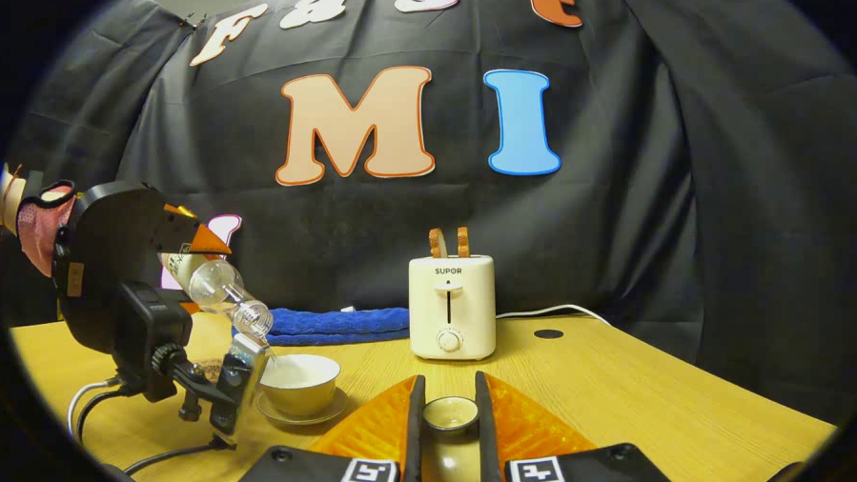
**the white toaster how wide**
12.5 centimeters

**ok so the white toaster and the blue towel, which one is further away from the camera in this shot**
the blue towel

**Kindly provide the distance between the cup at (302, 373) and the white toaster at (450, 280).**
24.0 centimeters

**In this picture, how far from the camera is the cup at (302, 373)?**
24.7 centimeters

